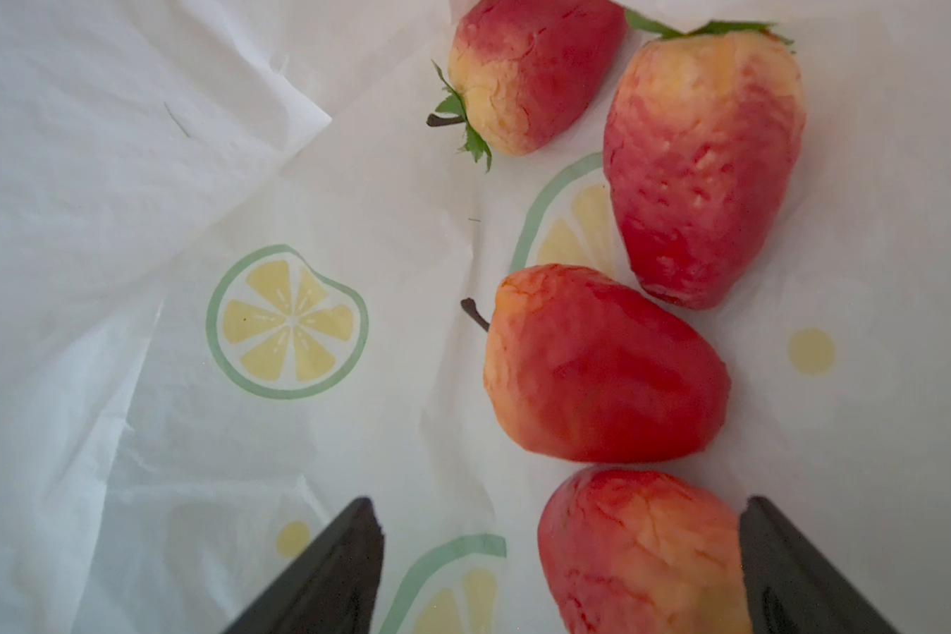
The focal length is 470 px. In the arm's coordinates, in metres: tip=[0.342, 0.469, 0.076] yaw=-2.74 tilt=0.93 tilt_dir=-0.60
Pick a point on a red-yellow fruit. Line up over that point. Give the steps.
Red-yellow fruit: pixel (607, 383)
Spot straight below the gripper: (617, 508)
Offset right in the image ≈ -0.002 m
Offset up in the image ≈ 0.028 m
Image right, in the arm's axes = (cos(yaw), sin(yaw)) = (cos(-2.74), sin(-2.74)) = (-0.920, -0.391)
Image up, in the arm's axes = (-sin(yaw), cos(yaw)) = (0.391, -0.920)
Move = offset right * image right + offset up * image up = -0.002 * (-0.920, -0.391) + 0.028 * (0.391, -0.920) = (0.013, -0.025) m
Target = tip + move = (0.342, 0.469) + (0.013, -0.025) = (0.355, 0.444) m
Distance to move = sqrt(0.013^2 + (-0.025)^2) = 0.028 m
Already lined up (within 0.02 m)? 0.028 >= 0.02, so no
